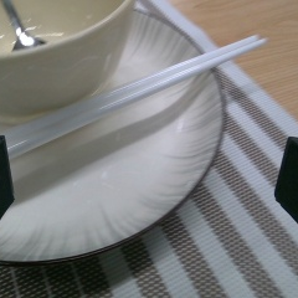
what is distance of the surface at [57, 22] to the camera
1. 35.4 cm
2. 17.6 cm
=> 2
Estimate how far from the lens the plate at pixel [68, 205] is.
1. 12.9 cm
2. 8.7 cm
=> 1
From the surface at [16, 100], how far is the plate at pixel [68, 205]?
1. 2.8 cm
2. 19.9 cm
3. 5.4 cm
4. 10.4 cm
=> 3
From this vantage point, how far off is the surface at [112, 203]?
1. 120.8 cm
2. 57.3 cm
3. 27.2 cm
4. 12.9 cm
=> 4
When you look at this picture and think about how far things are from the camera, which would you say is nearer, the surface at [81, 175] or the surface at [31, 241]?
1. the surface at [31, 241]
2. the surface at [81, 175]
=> 1
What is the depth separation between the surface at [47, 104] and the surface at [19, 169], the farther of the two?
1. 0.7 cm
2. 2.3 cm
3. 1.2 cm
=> 2
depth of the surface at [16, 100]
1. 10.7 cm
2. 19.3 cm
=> 1
